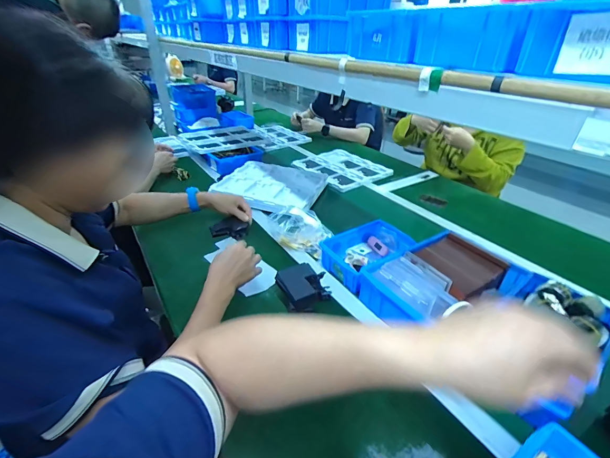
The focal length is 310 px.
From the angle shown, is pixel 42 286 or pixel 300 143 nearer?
pixel 42 286

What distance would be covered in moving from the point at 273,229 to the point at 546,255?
959 mm

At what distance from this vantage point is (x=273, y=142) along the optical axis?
1.506 meters

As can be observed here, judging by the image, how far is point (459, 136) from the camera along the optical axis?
3.859 ft

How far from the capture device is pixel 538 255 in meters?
1.092

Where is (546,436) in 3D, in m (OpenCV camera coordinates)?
(0.290, 0.249, 0.373)

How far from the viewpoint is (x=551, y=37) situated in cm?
29.9

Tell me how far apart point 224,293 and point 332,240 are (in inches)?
12.15

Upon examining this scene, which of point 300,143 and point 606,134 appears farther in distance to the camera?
point 300,143

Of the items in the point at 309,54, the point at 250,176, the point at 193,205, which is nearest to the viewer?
the point at 309,54

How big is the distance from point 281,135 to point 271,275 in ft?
3.873

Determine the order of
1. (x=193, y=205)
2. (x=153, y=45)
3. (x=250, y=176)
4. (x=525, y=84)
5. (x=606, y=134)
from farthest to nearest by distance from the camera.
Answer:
1. (x=153, y=45)
2. (x=250, y=176)
3. (x=193, y=205)
4. (x=525, y=84)
5. (x=606, y=134)

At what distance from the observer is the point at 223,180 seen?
108.8cm

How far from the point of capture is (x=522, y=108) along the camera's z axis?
316mm

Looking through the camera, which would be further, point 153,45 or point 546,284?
point 153,45

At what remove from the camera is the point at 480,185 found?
4.295ft

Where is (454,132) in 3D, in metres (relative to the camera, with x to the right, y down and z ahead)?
(0.565, -0.363, 1.172)

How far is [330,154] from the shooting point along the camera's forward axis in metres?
1.410

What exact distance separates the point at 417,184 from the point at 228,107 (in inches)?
57.32

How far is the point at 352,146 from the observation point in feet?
5.356

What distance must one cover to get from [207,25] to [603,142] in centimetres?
110.7

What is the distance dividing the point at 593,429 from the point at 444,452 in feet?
0.811

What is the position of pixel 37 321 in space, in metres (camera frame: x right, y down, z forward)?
(-0.303, 0.104, 0.351)
